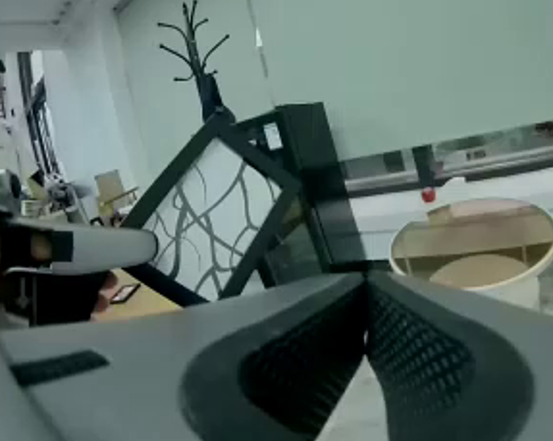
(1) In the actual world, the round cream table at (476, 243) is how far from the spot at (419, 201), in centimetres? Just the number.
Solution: 40.3
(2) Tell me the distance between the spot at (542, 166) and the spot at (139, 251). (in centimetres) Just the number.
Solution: 171.8
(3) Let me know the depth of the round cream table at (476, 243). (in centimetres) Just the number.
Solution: 113.2
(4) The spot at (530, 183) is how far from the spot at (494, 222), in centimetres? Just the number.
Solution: 33.6
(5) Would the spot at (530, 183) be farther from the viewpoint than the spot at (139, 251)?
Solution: yes
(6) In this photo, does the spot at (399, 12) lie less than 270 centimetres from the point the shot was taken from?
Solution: yes
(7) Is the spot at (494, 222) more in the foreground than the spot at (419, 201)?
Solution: yes
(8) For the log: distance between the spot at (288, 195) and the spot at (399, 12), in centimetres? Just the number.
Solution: 140.3
